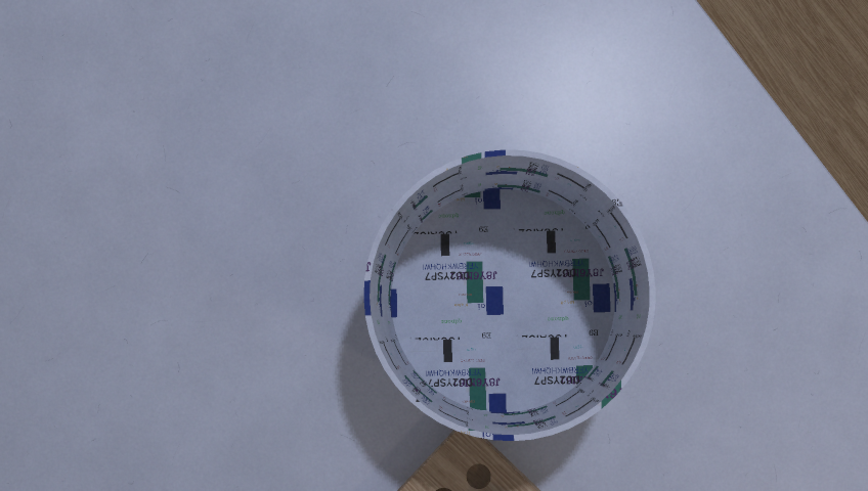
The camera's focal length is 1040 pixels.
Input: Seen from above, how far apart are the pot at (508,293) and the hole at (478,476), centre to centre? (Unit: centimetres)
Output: 13.8 centimetres
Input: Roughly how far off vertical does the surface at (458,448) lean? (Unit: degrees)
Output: 90 degrees
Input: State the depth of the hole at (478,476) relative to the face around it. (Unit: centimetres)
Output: 1.4 centimetres
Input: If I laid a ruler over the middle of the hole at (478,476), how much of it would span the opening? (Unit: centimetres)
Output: 1.9 centimetres
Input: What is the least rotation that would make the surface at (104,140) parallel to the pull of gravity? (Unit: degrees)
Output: 90 degrees
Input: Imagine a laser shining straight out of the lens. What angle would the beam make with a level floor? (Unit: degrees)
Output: 85 degrees
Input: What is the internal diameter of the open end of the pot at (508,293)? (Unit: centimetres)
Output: 18.2 centimetres
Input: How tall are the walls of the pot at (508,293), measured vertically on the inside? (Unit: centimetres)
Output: 16.2 centimetres
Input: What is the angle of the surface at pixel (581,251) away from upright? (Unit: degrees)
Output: 90 degrees
